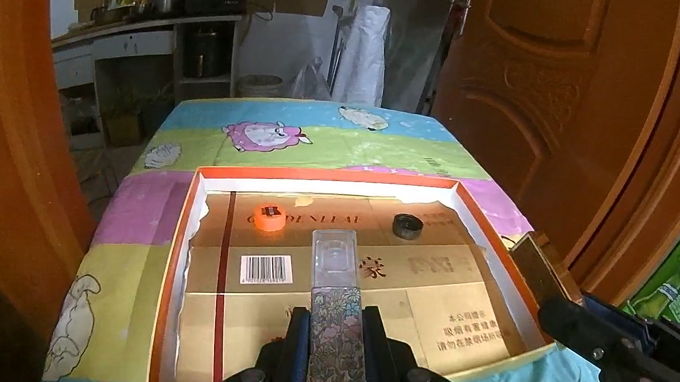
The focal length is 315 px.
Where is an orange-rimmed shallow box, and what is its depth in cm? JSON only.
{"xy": [325, 175], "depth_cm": 32.8}
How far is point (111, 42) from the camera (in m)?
1.07
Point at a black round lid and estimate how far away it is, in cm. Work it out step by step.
Pixel: (408, 226)
Opposite edges: (392, 223), (422, 230)
Apparent span = sqrt((422 - 392)**2 + (230 - 223)**2) = 31 px
Actual span ~ 3.1 cm
Distance = focal length * actual span / apparent span = 315 * 3.1 / 31 = 31.5 cm
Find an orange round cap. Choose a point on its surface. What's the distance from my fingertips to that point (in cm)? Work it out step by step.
Where the fingertips would meet: pixel (336, 316), depth ~ 13.1 cm
Orange round cap: pixel (268, 217), depth ~ 28.1 cm
Ahead = object depth - fingertip depth = 28.1 - 13.1 = 15.0 cm
Right of the fingertips ~ -6.3 cm
Down from the fingertips ~ -5.1 cm
Straight-line distance = sqrt(ahead**2 + right**2 + down**2) = sqrt(15.0**2 + (-6.3)**2 + (-5.1)**2) = 17.0 cm
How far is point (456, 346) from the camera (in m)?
0.23
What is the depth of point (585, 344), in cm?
9.6
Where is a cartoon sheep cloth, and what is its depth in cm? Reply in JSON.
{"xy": [264, 133], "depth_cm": 44.4}
